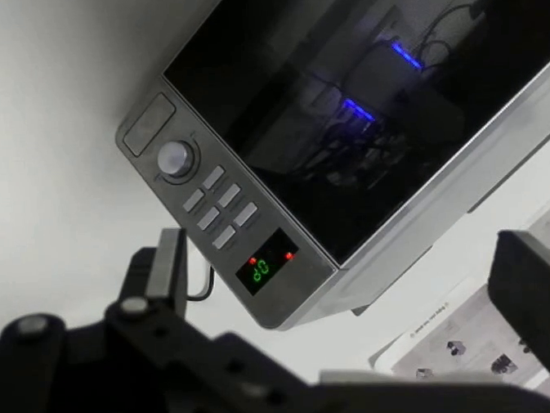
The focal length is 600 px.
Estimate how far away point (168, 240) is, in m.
0.146
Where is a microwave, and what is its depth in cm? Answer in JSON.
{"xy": [365, 74], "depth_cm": 44.3}
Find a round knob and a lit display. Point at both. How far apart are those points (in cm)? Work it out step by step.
Round knob: pixel (175, 159), depth ~ 48.4 cm
Lit display: pixel (266, 262), depth ~ 44.5 cm
Difference across the image ~ 10.6 cm
Depth difference = 48.4 - 44.5 = 3.9 cm
Total distance = sqrt(difference across the image**2 + depth difference**2) = sqrt(10.6**2 + 3.9**2) = 11.3 cm
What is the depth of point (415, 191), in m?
0.410
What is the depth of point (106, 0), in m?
0.450
